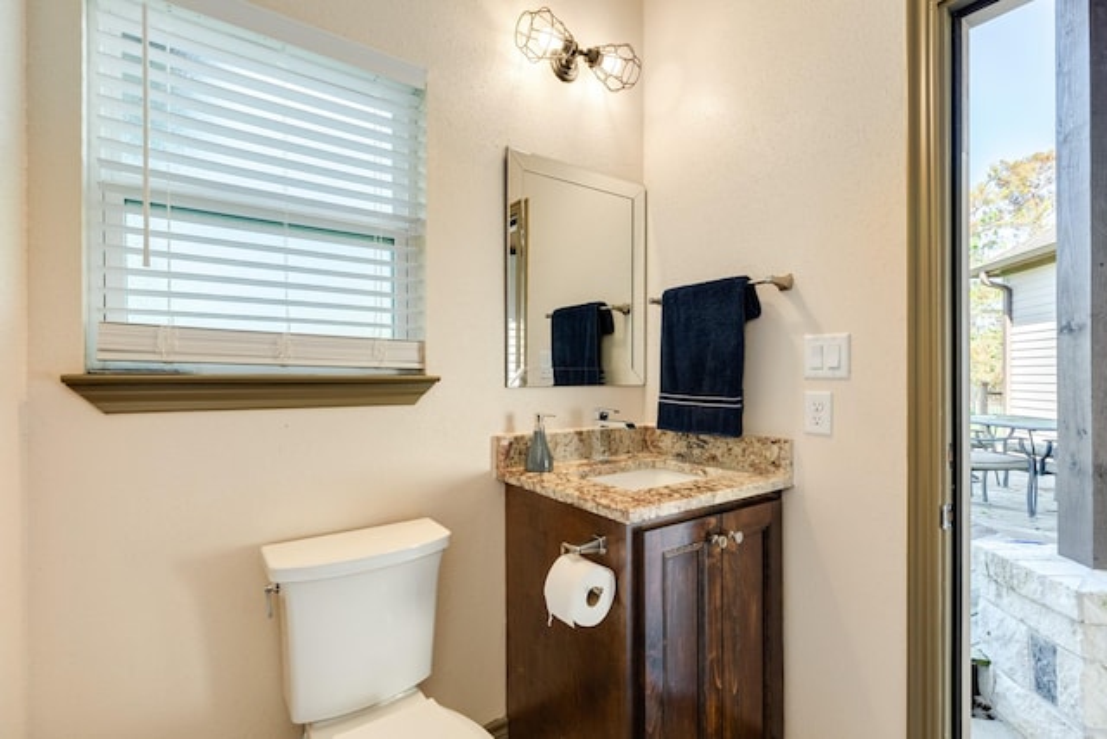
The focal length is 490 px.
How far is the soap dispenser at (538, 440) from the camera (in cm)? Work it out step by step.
Opposite edges: (542, 414), (537, 473)
Physical size ≈ 18.9 cm
Apparent size = sqrt((542 - 537)^2 + (473 - 414)^2) = 59 px
Depth = focal length * physical size / apparent size = 490 * 18.9 / 59 = 157.0 cm
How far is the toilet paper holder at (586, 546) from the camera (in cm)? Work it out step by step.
Opposite edges: (560, 546), (606, 545)
Physical size ≈ 11.5 cm
Apparent size = sqrt((606 - 560)^2 + (546 - 545)^2) = 46 px
Depth = focal length * physical size / apparent size = 490 * 11.5 / 46 = 122.5 cm
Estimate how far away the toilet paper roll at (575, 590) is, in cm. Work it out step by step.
Opposite edges: (573, 553), (573, 628)
Physical size ≈ 17.6 cm
Apparent size = 628 - 553 = 75 px
Depth = focal length * physical size / apparent size = 490 * 17.6 / 75 = 115.0 cm
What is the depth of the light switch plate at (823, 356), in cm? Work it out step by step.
Opposite edges: (803, 355), (850, 355)
Physical size ≈ 13.4 cm
Apparent size = 850 - 803 = 47 px
Depth = focal length * physical size / apparent size = 490 * 13.4 / 47 = 139.7 cm
